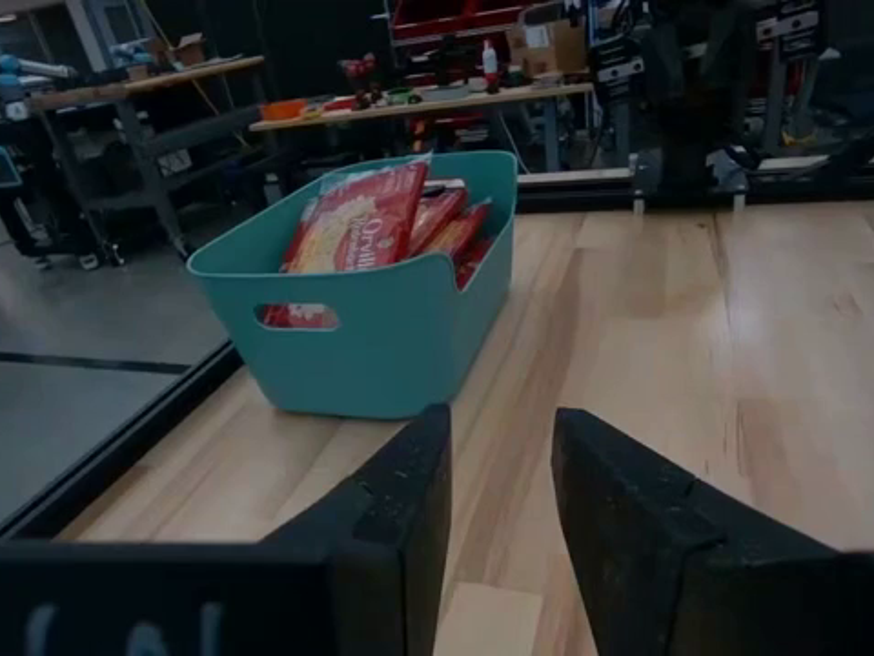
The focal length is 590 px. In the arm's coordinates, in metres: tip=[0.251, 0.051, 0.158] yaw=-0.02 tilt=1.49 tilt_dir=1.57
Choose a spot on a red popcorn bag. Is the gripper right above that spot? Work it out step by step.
Red popcorn bag: pixel (439, 208)
Where the gripper would land: below the picture
Gap right in the picture ≈ -0.035 m
Gap up in the picture ≈ 0.422 m
Picture right, in the arm's axes = (cos(yaw), sin(yaw)) = (cos(-0.02), sin(-0.02)) = (1.000, -0.020)
Picture up, in the arm's axes = (-sin(yaw), cos(yaw)) = (0.020, 1.000)
Move = gap right × picture right + gap up × picture up = -0.035 × (1.000, -0.020) + 0.422 × (0.020, 1.000) = (-0.027, 0.423) m
New position = tip + move = (0.251, 0.051) + (-0.027, 0.423) = (0.224, 0.474) m
Length of the move = √((-0.027)² + 0.423²) = 0.424 m
Lined up (within 0.02 m)? 0.424 ≥ 0.02, so no
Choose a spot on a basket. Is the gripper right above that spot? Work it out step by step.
Basket: pixel (374, 367)
Where the gripper would land: below the picture
Gap right in the picture ≈ -0.079 m
Gap up in the picture ≈ 0.240 m
Picture right, in the arm's axes = (cos(yaw), sin(yaw)) = (cos(-0.02), sin(-0.02)) = (1.000, -0.020)
Picture up, in the arm's axes = (-sin(yaw), cos(yaw)) = (0.020, 1.000)
Move = gap right × picture right + gap up × picture up = -0.079 × (1.000, -0.020) + 0.240 × (0.020, 1.000) = (-0.074, 0.242) m
New position = tip + move = (0.251, 0.051) + (-0.074, 0.242) = (0.177, 0.293) m
Length of the move = √((-0.074)² + 0.242²) = 0.253 m
Lined up (within 0.02 m)? 0.253 ≥ 0.02, so no
